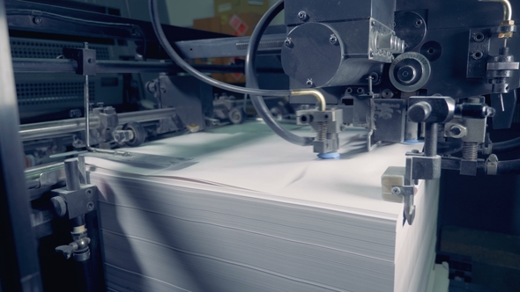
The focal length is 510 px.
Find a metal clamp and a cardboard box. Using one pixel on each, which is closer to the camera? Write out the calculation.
Metal clamp: at (407, 200), depth ≈ 73.3 cm
Cardboard box: at (231, 29), depth ≈ 220.3 cm
Compare the depths: 73.3 < 220.3
Closer to the camera: metal clamp
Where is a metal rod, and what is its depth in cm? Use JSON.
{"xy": [121, 66], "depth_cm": 111.3}
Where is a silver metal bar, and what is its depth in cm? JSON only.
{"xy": [80, 124], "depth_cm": 106.5}
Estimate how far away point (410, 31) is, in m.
0.997
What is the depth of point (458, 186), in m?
1.543
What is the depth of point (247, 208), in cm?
79.0
